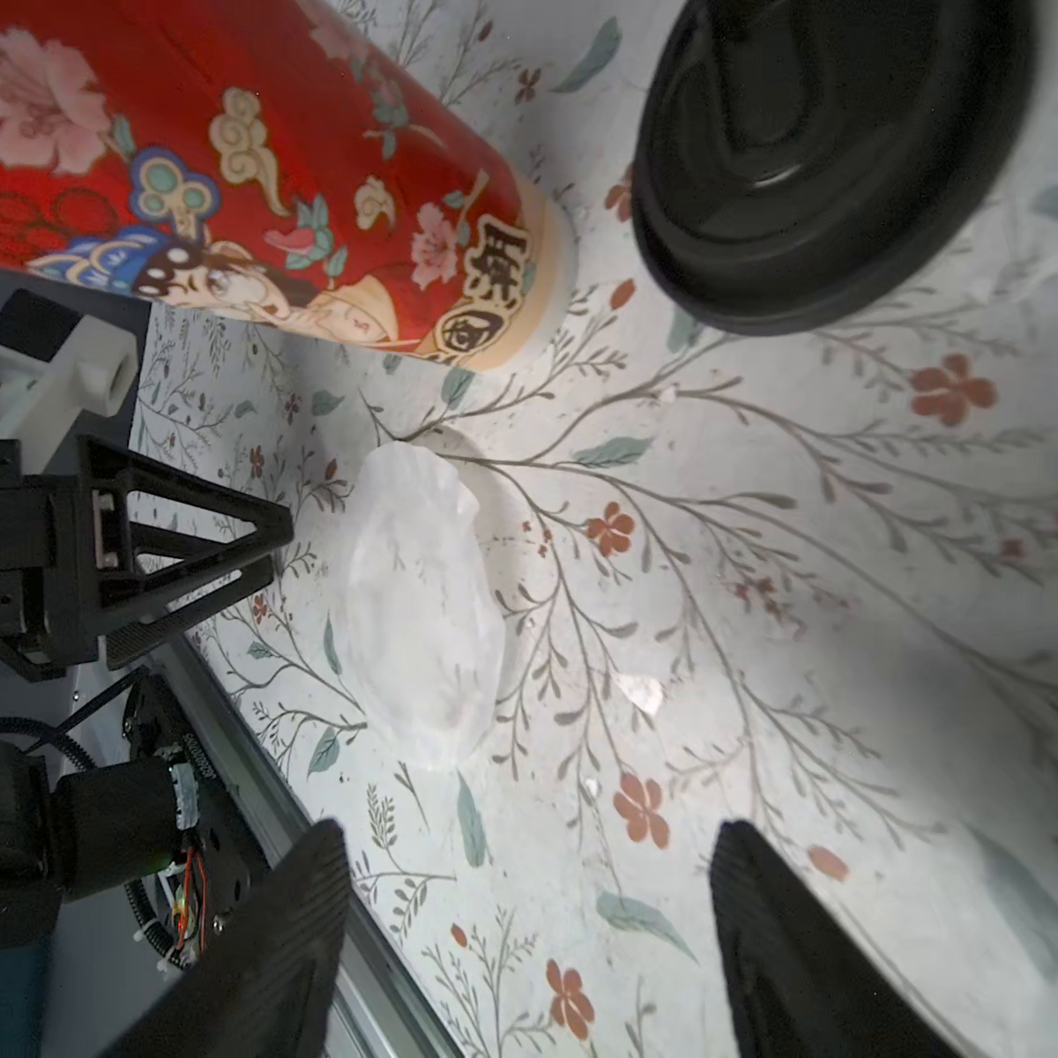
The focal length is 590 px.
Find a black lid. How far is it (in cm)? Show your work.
Position in the image: (831, 119)
Endpoints: (634, 167), (1000, 167)
Apparent size = 1000 − 634 = 366 px
True size ≈ 8.1 cm
Depth = focal length × true size / apparent size = 590 × 8.1 / 366 = 13.1 cm
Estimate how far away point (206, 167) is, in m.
0.109
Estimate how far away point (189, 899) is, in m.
0.330
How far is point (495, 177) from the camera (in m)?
0.163
